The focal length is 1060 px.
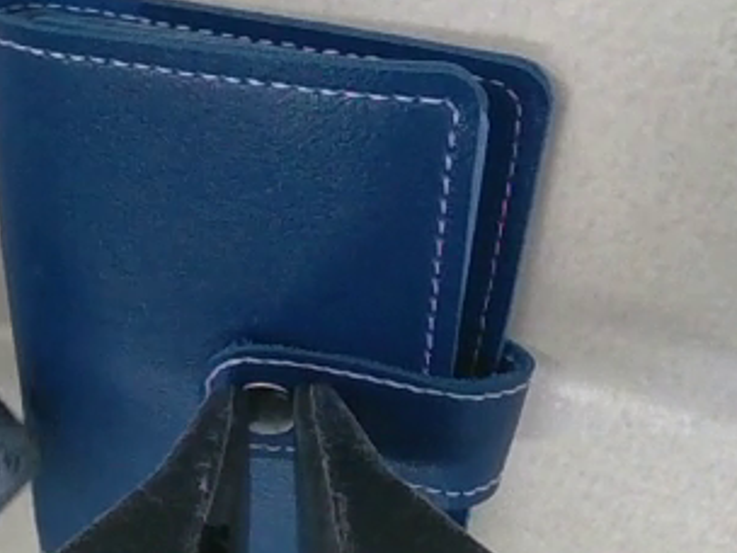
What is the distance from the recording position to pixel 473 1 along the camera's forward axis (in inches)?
5.32

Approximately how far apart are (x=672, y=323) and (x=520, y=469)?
3.6 centimetres

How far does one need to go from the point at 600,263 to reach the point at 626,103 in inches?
0.92

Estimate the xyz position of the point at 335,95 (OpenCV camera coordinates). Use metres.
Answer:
(-0.004, -0.023, 0.133)

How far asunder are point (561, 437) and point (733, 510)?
0.090ft

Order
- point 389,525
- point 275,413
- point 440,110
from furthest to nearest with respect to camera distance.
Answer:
point 275,413 → point 440,110 → point 389,525

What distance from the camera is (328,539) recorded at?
0.296ft

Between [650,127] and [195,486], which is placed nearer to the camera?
[195,486]

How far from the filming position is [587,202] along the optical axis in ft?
0.474

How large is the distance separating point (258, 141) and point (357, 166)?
0.014 meters

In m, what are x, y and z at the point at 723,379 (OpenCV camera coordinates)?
(0.050, 0.015, 0.152)

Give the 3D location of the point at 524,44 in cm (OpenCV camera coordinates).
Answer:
(2.0, -2.9, 13.6)

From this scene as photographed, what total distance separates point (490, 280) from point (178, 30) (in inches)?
2.18

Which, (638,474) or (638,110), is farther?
(638,474)

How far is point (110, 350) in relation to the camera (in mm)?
160

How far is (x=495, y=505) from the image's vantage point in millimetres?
175

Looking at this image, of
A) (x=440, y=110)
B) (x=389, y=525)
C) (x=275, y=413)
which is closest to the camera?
(x=389, y=525)

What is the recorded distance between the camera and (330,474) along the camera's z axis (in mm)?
107

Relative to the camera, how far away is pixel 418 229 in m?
0.139

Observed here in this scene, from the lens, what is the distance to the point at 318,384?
14.2 centimetres

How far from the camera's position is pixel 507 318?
151mm
